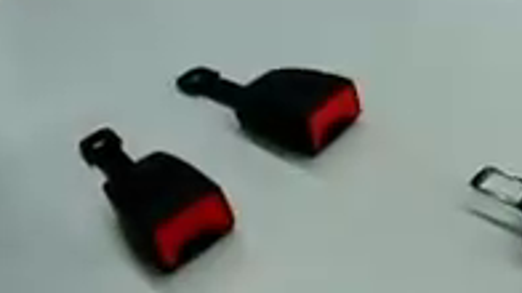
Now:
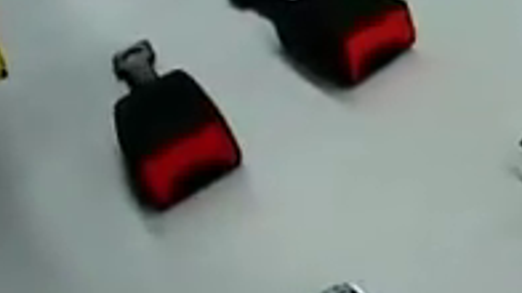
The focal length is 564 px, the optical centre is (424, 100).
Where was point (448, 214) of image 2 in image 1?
[421, 245]
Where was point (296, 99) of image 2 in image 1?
[266, 170]
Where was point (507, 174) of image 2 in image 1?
[461, 210]
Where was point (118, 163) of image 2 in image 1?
[117, 237]
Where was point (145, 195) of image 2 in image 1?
[154, 261]
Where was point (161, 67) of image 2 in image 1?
[134, 151]
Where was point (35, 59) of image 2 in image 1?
out of view
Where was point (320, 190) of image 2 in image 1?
[309, 240]
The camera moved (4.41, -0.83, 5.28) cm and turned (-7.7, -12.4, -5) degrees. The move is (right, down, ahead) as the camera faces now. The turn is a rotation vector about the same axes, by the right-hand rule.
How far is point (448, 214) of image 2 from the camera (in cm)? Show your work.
Same point in image 1: (421, 245)
Lens distortion: small
Corrected for the turn = (421, 245) rotated by (7.7, 12.4, 5) degrees = (534, 173)
Parallax in x = 534 - 448 = 86 px
Pixels from centre = 534 - 424 = 110 px
Depth = (focal length * move right - pixels from centre * move ahead) / parallax = (564 * 4.41 - 110 * 5.28) / 86 = (2487.24 - 580.8) / 86 = 1906.44 / 86 = 22.2 cm
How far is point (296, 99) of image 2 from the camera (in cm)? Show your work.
Same point in image 1: (266, 170)
Lens distortion: too large to triangulate
Depth by eye: about 29.0 cm
